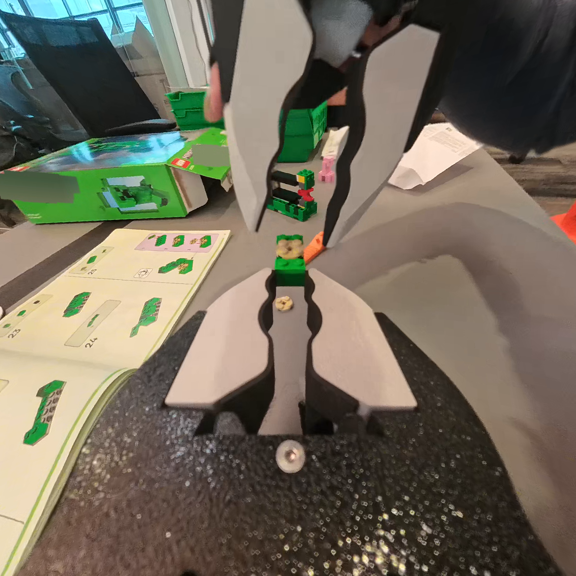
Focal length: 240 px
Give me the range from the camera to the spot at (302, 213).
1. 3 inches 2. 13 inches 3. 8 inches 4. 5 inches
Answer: 2
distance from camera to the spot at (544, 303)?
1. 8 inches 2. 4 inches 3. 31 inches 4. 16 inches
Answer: 1
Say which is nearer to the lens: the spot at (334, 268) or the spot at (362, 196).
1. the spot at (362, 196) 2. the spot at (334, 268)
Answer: 1
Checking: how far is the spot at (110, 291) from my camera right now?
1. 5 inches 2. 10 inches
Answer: 2
